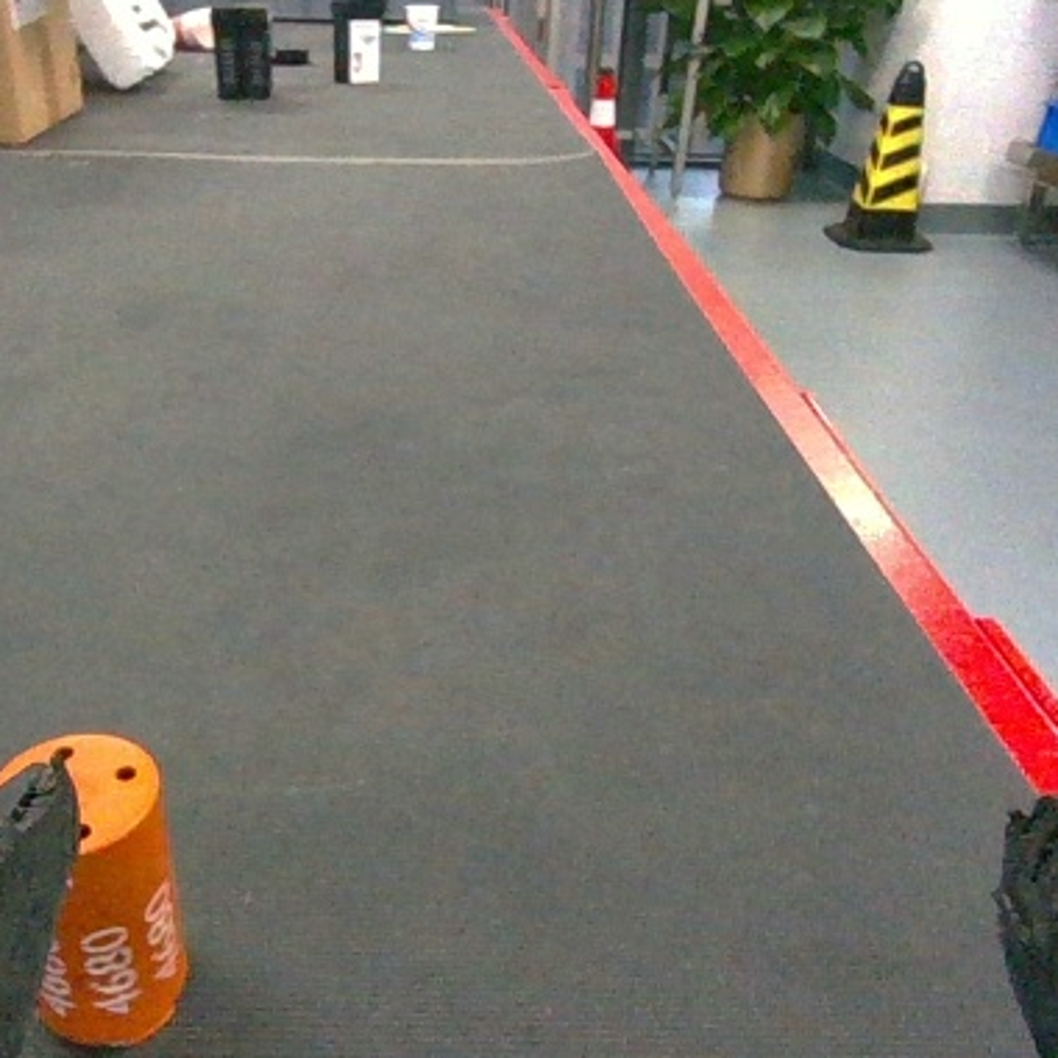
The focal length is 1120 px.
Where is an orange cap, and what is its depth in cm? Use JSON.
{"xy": [107, 897], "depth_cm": 28.2}
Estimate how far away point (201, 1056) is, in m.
0.313
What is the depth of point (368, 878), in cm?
36.9
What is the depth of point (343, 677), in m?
0.461
